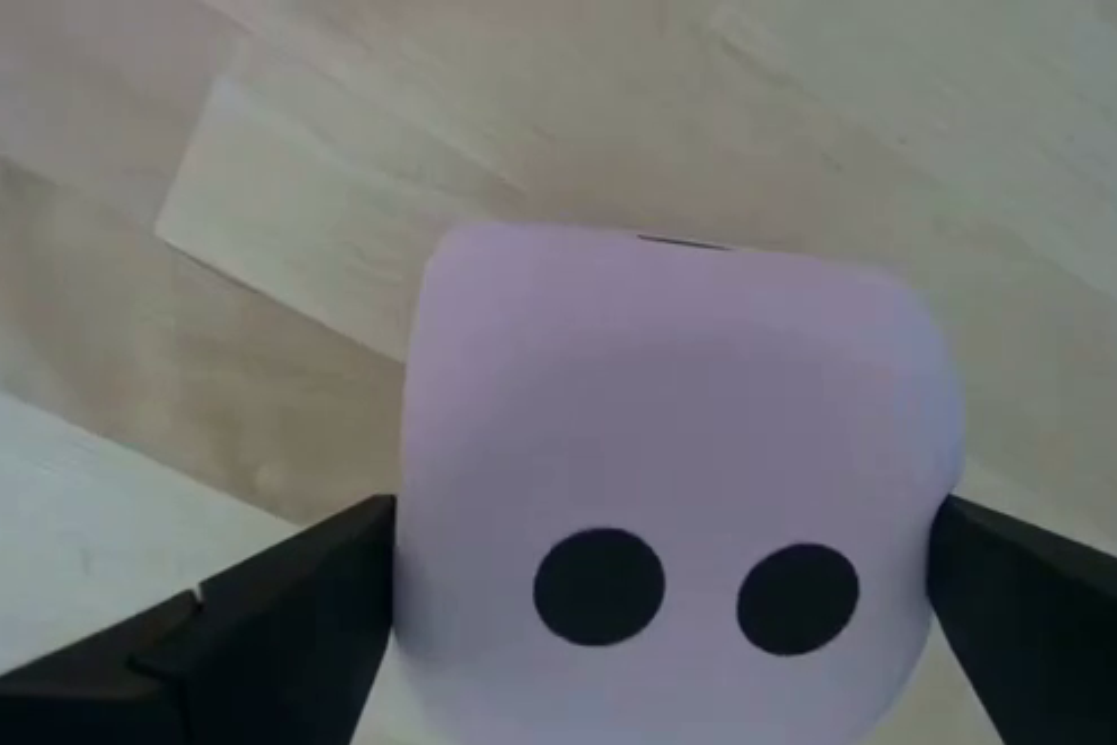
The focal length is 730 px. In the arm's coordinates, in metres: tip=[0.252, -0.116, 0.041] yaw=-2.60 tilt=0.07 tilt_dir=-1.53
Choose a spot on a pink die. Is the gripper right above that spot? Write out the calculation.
Pink die: at (682, 405)
Where the gripper would land: (671, 528)
Gap right in the image: about -0.001 m
Gap up in the image: about 0.023 m
Image right, in the arm's axes = (cos(yaw), sin(yaw)) = (cos(-2.60), sin(-2.60)) = (-0.857, -0.516)
Image up, in the arm's axes = (-sin(yaw), cos(yaw)) = (0.516, -0.857)
Move = gap right * image right + gap up * image up = -0.001 * (-0.857, -0.516) + 0.023 * (0.516, -0.857) = (0.013, -0.019) m
Goal = tip + move = (0.252, -0.116) + (0.013, -0.019) = (0.265, -0.135) m
Length of the move = sqrt(0.013^2 + (-0.019)^2) = 0.023 m
Lined up (within 0.02 m)? 0.023 >= 0.02, so no
